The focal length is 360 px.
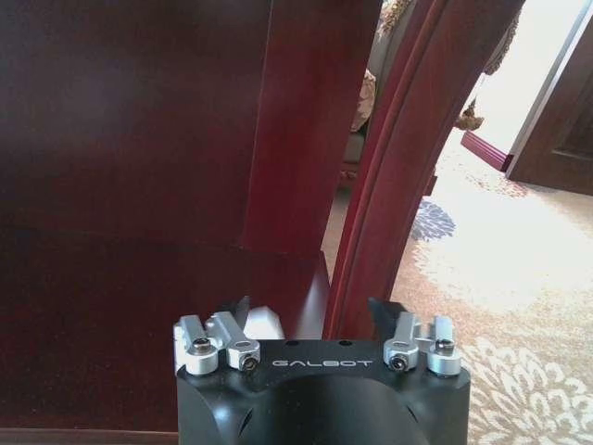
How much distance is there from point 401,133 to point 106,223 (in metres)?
0.671

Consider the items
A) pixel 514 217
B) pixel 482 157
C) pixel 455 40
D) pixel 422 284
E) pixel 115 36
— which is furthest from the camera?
pixel 482 157

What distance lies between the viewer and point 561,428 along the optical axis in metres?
0.660

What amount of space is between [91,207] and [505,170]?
6.000 ft

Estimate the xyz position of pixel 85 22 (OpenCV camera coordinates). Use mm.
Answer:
(-340, -331, 589)

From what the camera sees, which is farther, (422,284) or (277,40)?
(422,284)

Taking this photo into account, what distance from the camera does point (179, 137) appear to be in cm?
70.5

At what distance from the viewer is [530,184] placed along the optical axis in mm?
1757

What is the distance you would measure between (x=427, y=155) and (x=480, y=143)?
74.35 inches

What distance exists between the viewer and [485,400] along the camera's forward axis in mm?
683

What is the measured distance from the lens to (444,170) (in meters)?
1.718

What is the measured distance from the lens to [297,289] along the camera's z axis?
766mm

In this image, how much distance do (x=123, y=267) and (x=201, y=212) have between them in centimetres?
19.3

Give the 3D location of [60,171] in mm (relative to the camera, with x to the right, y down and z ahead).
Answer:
(-461, -106, 713)

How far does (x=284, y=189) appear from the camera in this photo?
77.6cm

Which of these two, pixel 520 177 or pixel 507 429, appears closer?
pixel 507 429

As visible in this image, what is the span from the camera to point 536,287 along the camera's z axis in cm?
102.4

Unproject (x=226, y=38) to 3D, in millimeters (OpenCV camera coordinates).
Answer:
(-113, -319, 617)

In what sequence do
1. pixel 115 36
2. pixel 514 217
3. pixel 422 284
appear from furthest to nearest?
1. pixel 514 217
2. pixel 422 284
3. pixel 115 36

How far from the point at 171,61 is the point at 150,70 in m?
0.043

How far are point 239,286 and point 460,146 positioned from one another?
6.065 ft

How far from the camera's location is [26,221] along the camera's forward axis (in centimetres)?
75.4
